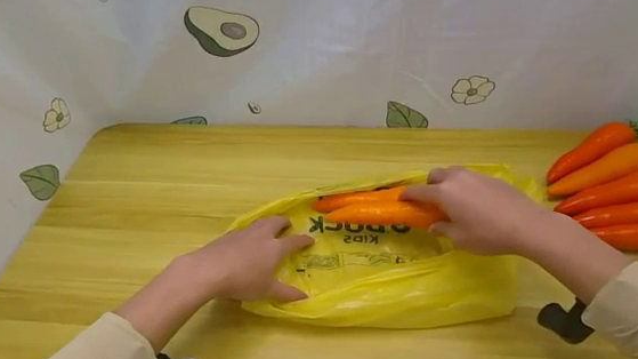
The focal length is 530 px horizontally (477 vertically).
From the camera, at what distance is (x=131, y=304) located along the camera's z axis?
45.8 centimetres

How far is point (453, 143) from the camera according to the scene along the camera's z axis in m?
0.751

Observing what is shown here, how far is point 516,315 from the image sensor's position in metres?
0.556

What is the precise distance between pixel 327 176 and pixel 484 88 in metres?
0.249

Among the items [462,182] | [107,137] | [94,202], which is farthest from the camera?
[107,137]

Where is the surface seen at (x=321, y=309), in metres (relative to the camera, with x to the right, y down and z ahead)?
(0.001, 0.140, 0.537)

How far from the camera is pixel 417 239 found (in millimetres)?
629

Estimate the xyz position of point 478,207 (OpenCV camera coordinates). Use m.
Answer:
(0.142, 0.027, 0.488)

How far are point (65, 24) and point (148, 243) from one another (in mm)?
319

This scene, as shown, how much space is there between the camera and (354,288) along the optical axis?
0.565 metres

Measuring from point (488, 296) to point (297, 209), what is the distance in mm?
248

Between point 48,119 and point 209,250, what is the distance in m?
0.346

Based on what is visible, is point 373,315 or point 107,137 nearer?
point 373,315

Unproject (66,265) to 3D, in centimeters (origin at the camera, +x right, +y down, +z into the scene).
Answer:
(-29.7, 11.1, 62.3)

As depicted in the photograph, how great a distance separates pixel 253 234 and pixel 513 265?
10.84 inches

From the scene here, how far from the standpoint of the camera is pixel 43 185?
0.688 metres

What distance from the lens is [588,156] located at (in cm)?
68.7

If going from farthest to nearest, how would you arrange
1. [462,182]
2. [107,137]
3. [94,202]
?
1. [107,137]
2. [94,202]
3. [462,182]

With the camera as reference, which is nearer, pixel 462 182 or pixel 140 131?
pixel 462 182

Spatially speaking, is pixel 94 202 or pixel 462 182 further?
pixel 94 202

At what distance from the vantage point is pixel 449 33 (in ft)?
2.142

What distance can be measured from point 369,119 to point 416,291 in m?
0.320

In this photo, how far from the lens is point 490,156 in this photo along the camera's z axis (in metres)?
0.715
